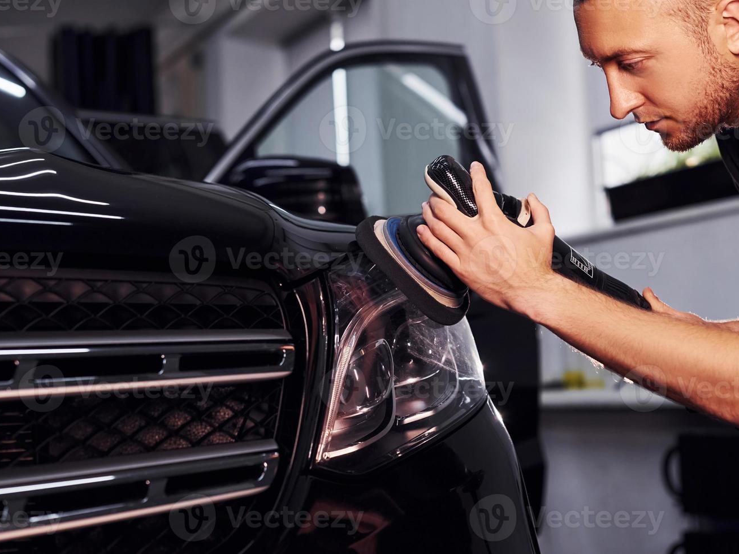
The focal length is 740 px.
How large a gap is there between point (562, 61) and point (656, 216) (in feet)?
3.68

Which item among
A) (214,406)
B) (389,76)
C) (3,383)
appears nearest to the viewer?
(3,383)

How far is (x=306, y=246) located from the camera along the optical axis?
897mm

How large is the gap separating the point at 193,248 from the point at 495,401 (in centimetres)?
60

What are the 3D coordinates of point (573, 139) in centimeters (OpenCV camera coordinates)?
(100, -67, 362)

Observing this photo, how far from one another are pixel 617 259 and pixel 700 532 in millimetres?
1118

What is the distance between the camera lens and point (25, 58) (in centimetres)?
760

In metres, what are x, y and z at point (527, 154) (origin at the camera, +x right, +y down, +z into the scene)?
(0.76, -0.59, 3.55)

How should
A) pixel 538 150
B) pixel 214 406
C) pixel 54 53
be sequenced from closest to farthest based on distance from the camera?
pixel 214 406, pixel 538 150, pixel 54 53

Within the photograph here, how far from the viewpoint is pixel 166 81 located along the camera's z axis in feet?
25.2

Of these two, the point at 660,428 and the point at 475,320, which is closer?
the point at 475,320

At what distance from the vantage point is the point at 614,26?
116 cm

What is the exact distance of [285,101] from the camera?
1855mm

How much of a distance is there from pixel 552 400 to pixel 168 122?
1.83 m

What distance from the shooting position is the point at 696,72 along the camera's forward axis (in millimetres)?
1164

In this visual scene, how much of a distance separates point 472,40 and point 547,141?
27.0 inches

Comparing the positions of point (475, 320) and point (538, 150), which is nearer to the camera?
point (475, 320)

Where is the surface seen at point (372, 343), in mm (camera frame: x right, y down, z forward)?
(3, 80, 883)

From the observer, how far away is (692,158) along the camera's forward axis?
2.73m

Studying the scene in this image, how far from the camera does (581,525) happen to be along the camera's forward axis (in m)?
3.06

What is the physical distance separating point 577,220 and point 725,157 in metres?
2.05

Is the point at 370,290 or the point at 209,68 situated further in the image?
the point at 209,68

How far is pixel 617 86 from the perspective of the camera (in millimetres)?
1205
